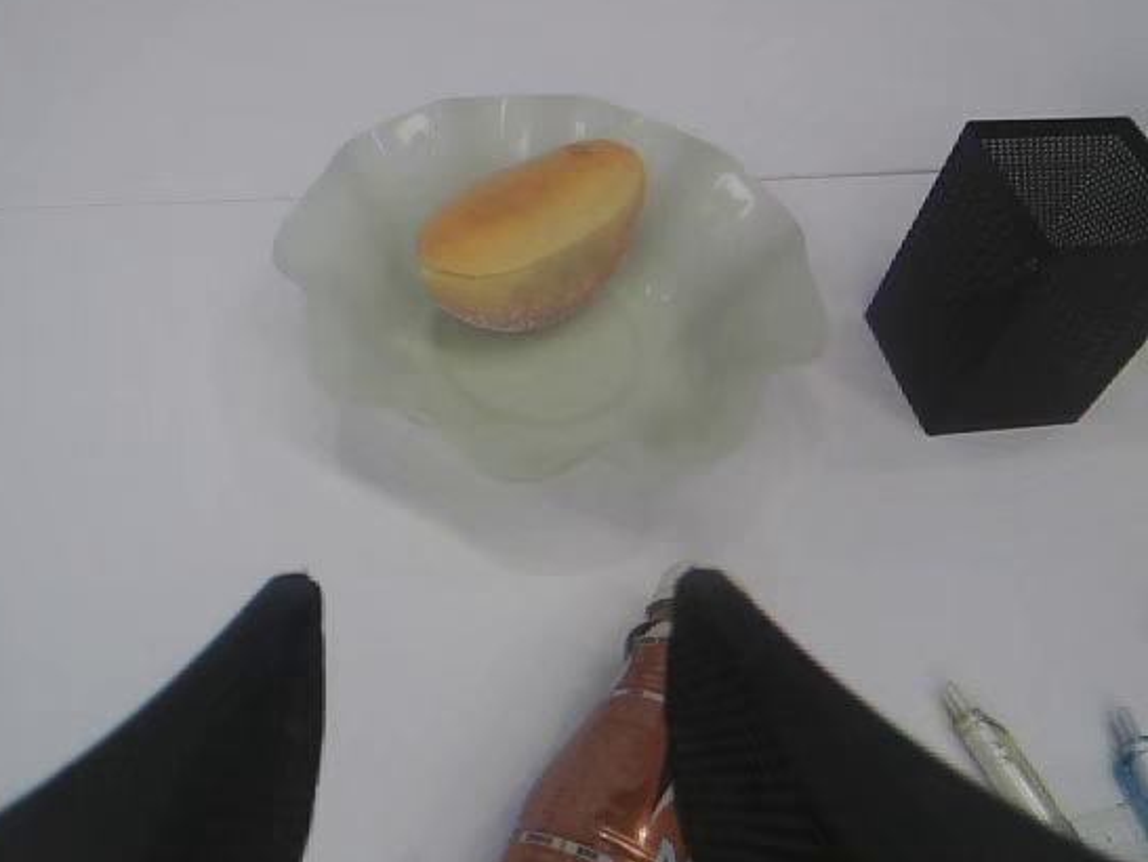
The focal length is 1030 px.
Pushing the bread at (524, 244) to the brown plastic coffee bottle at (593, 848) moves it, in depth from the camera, closer
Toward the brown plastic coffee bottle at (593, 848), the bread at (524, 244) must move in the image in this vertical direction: down.
